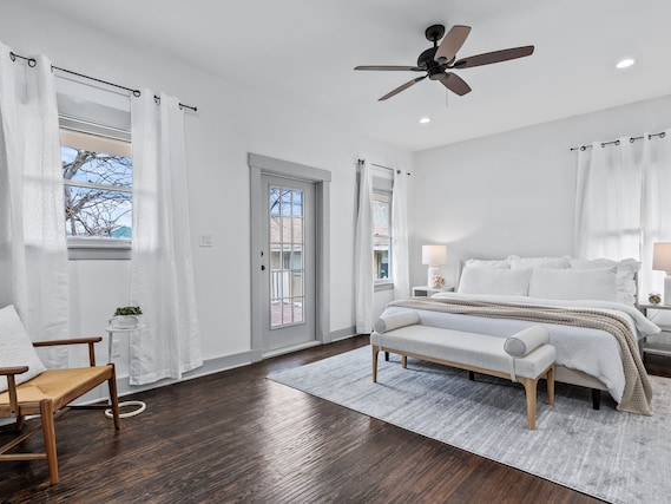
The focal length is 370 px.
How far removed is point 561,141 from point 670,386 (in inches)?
117

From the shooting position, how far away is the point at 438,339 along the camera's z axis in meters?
2.95

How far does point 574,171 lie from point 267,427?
4561mm

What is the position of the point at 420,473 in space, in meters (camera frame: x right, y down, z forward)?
(0.44, 1.16, 1.94)

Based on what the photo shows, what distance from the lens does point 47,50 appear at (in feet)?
8.40

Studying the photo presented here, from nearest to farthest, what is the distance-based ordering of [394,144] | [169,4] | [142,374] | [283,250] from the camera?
[169,4], [142,374], [283,250], [394,144]

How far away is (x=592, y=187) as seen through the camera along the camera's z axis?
439 cm

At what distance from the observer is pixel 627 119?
13.9ft

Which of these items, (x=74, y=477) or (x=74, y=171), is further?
(x=74, y=171)

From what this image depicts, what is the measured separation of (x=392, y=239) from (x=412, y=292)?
99 cm

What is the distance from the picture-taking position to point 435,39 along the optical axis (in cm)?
275

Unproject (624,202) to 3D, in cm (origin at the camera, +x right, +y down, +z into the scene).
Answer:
(323, -55, 417)

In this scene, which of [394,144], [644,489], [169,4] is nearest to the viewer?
[644,489]

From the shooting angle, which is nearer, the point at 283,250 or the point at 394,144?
the point at 283,250

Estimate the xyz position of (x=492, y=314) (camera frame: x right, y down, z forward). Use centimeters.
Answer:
(134, 53, 318)

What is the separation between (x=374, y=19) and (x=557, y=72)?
1.92 m

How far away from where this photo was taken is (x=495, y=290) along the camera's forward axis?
14.0ft

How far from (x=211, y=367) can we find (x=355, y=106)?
10.4 ft

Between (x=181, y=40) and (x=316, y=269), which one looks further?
(x=316, y=269)

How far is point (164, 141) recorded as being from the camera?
3062 millimetres

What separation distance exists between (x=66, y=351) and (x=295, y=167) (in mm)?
2734

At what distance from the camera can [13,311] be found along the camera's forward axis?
2.26 m

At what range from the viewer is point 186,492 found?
1.77 meters
